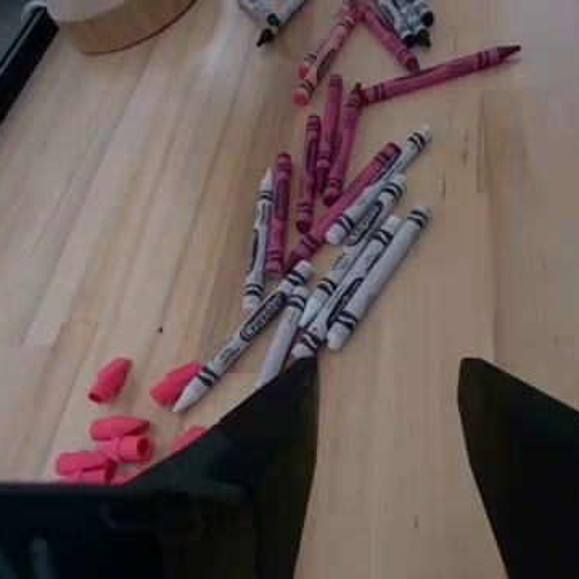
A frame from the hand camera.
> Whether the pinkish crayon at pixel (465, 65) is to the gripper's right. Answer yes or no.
yes
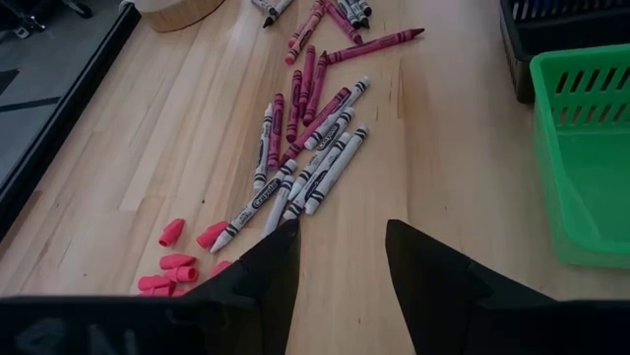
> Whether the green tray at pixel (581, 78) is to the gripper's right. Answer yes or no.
yes
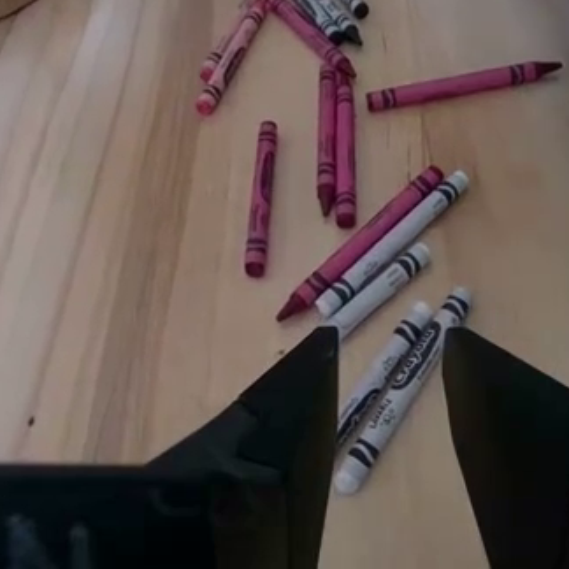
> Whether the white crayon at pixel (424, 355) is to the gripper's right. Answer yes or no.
yes
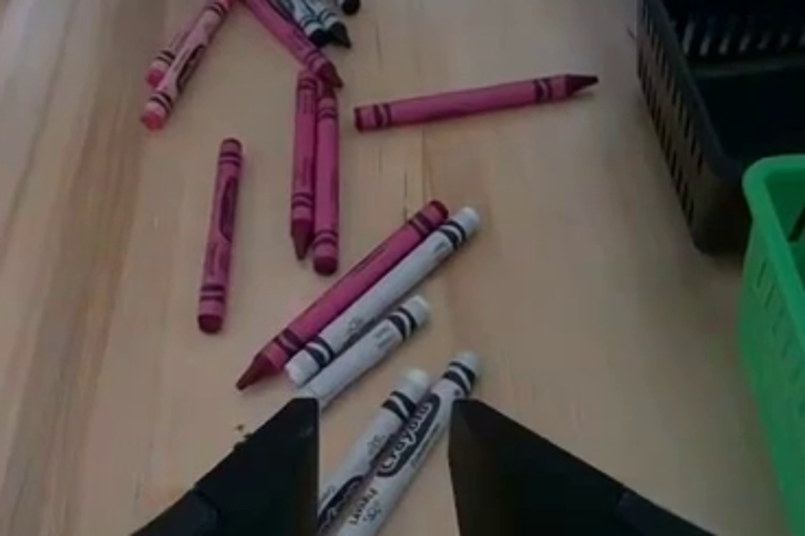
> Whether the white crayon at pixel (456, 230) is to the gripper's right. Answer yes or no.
yes
